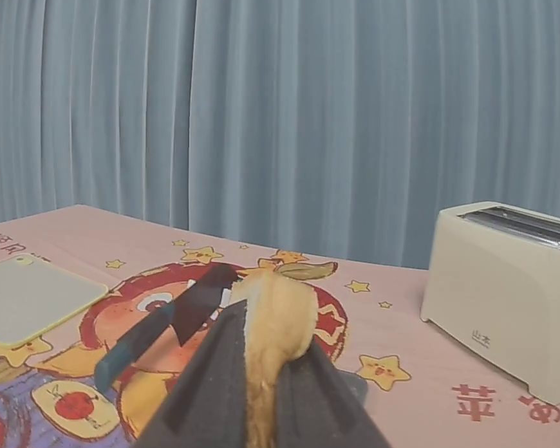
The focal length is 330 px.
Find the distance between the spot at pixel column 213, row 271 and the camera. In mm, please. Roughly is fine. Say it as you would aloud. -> Four hundred fifty-seven millimetres.
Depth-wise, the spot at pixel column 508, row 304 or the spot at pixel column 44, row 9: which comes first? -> The spot at pixel column 508, row 304.
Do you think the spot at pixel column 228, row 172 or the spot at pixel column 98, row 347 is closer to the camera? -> The spot at pixel column 98, row 347.
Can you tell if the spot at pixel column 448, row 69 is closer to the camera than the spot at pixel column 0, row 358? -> No.
